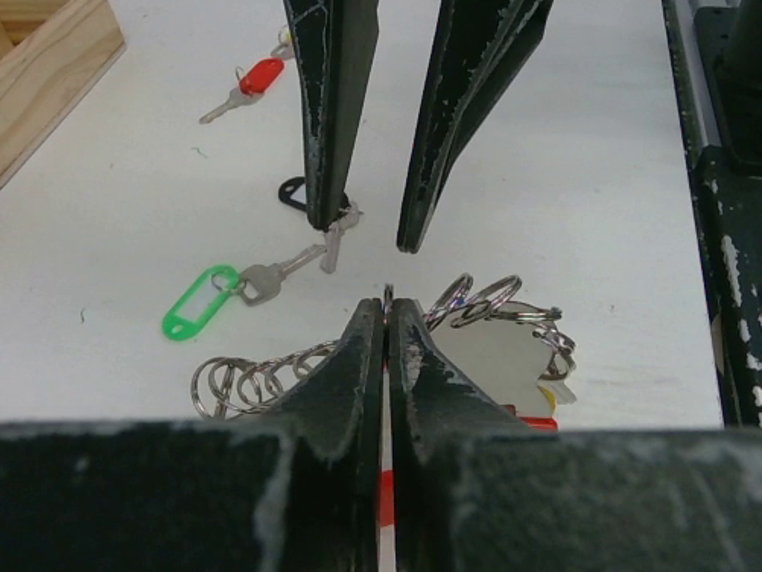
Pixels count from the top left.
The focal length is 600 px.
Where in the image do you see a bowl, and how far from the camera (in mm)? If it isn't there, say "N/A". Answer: N/A
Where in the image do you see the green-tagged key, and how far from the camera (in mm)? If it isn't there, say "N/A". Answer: (201, 303), 301mm
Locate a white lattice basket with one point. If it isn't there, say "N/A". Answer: N/A
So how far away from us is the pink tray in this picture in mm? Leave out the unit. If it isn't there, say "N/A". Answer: N/A
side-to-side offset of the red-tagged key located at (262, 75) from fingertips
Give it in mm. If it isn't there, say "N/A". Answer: left: 97
